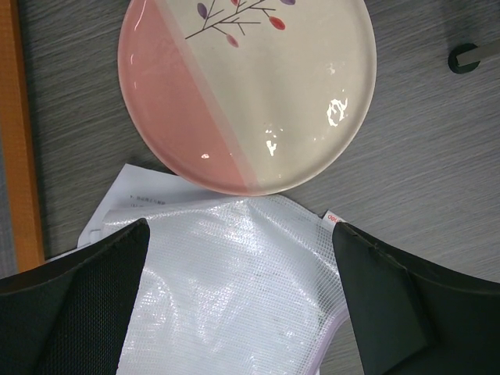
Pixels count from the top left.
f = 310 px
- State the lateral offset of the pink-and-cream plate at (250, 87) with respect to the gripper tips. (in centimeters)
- 0.4 cm right.
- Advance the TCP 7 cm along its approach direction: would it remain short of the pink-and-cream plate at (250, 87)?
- Yes.
